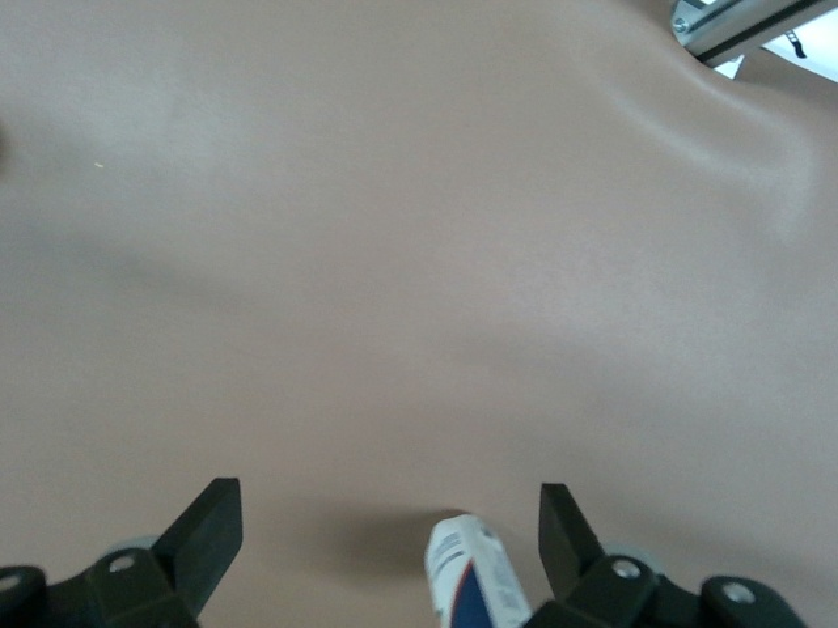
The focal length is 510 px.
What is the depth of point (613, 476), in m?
0.526
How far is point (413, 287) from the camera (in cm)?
47.5
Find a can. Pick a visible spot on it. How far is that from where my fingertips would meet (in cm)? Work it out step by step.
Where the fingertips would meet: pixel (391, 511), depth ≈ 16.4 cm
Can: pixel (475, 588), depth ≈ 39.8 cm
Forward = object depth - fingertip depth = 39.8 - 16.4 = 23.4 cm
Right of the fingertips ≈ 5.2 cm
Down from the fingertips ≈ 15.0 cm
Straight-line distance = sqrt(forward^2 + right^2 + down^2) = sqrt(23.4^2 + 5.2^2 + 15.0^2) = 28.3 cm
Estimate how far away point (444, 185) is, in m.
0.464
